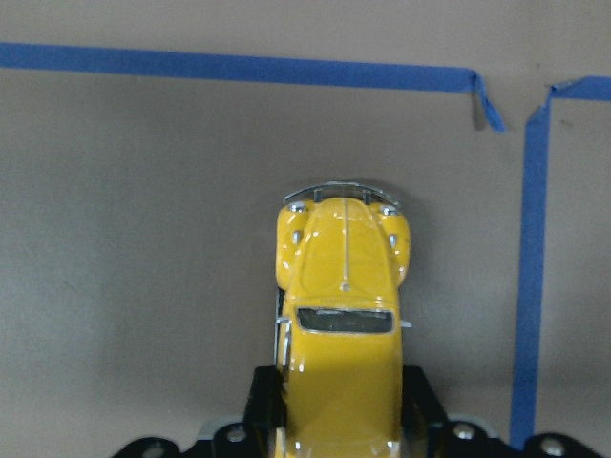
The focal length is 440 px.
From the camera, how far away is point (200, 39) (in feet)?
0.584

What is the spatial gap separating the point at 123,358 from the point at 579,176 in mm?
202

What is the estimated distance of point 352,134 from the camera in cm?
18.0

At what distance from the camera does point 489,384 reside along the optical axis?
18.3cm

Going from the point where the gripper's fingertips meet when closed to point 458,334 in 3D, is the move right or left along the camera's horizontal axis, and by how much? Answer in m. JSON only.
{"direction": "right", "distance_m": 0.050}

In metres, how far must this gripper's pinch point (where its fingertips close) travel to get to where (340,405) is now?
0.028

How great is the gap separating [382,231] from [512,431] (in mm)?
106

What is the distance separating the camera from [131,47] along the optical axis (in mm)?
177

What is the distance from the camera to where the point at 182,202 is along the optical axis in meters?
0.178

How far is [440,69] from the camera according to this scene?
18.1 cm

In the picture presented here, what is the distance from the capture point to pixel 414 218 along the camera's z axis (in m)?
0.181

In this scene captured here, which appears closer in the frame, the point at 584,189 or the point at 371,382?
the point at 371,382

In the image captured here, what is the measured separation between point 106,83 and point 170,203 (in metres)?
0.055

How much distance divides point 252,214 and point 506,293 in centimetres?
11.0

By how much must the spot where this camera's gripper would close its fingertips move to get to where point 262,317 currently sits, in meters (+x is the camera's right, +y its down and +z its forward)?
(-0.031, -0.022, 0.019)

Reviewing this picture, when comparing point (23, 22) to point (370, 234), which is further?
point (23, 22)

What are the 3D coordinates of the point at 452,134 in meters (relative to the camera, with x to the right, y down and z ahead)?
(0.059, -0.039, 0.181)

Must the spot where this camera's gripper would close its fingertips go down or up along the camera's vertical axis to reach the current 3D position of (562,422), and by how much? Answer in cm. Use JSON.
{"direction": "down", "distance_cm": 2.3}

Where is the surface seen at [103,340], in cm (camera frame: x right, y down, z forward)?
(-8.3, 4.5, 17.8)

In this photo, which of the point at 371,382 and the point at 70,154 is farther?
the point at 70,154

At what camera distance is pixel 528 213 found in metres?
0.182

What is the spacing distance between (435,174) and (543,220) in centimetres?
4.9

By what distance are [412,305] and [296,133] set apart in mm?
85

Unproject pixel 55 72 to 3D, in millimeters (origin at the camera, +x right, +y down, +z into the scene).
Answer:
(-102, -63, 176)

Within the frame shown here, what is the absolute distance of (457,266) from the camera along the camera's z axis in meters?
0.182
